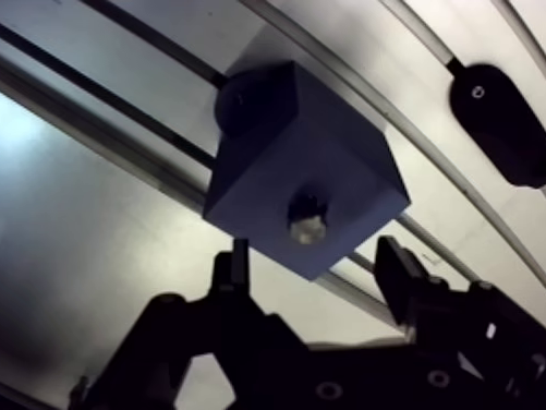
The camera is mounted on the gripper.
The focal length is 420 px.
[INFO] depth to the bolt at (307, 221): 19.0 centimeters
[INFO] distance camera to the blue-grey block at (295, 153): 18.2 centimeters
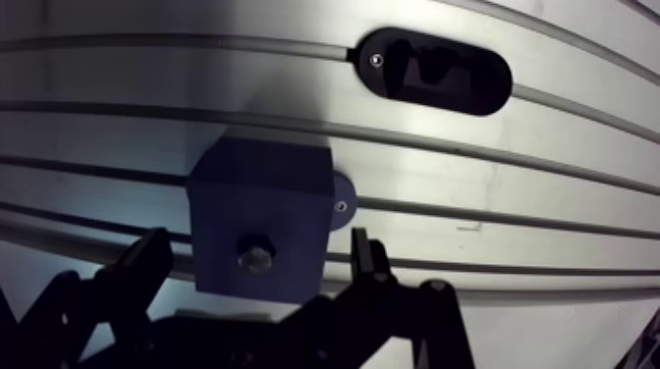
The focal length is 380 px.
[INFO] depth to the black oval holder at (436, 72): 21.5 centimeters
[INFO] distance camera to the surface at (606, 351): 35.8 centimeters
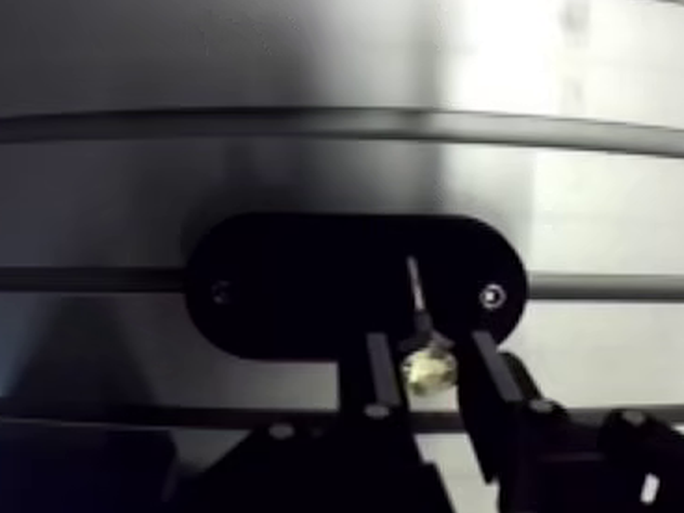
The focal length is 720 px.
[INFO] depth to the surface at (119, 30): 19.5 centimeters
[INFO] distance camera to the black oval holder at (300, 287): 21.1 centimeters
